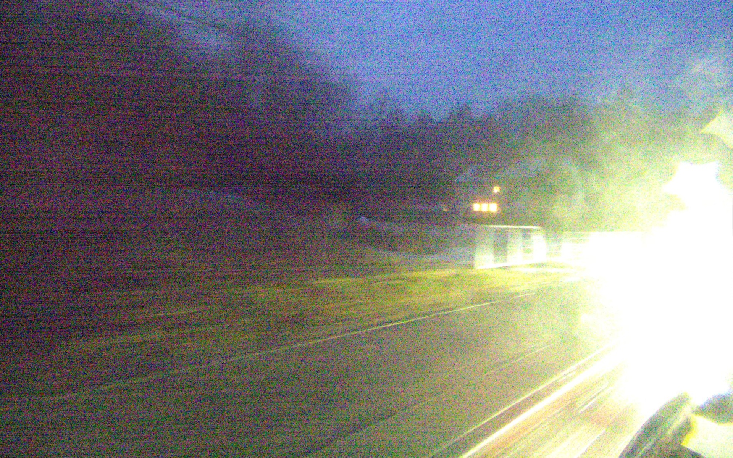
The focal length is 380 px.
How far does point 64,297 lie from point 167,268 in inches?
60.2

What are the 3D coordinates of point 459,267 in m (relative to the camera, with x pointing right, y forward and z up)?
(2.23, 8.63, -0.94)

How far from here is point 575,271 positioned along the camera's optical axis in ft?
33.3

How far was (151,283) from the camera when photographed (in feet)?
16.7

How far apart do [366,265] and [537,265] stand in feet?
18.0

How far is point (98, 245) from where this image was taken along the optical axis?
529 cm

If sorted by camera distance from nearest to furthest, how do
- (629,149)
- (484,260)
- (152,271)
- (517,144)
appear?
(152,271), (484,260), (517,144), (629,149)

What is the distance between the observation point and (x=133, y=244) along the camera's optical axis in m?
6.15

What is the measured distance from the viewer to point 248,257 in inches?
295

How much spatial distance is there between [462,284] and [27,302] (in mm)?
6336

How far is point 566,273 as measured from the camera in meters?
9.97

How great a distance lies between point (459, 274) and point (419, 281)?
54.4 inches

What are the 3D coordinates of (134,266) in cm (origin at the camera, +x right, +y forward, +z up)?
(-332, 554, -59)

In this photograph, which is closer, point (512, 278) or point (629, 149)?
point (512, 278)

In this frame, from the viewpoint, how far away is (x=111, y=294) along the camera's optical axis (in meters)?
4.45

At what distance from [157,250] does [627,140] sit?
271ft

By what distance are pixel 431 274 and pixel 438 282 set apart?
43 centimetres

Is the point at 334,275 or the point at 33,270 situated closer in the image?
the point at 33,270

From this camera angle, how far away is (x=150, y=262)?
5.92m

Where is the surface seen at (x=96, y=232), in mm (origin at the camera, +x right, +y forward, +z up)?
(-4135, 5904, -112)

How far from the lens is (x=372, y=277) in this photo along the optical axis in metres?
6.61

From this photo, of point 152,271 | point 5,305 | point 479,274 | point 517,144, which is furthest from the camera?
point 517,144

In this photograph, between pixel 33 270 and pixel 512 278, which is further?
pixel 512 278
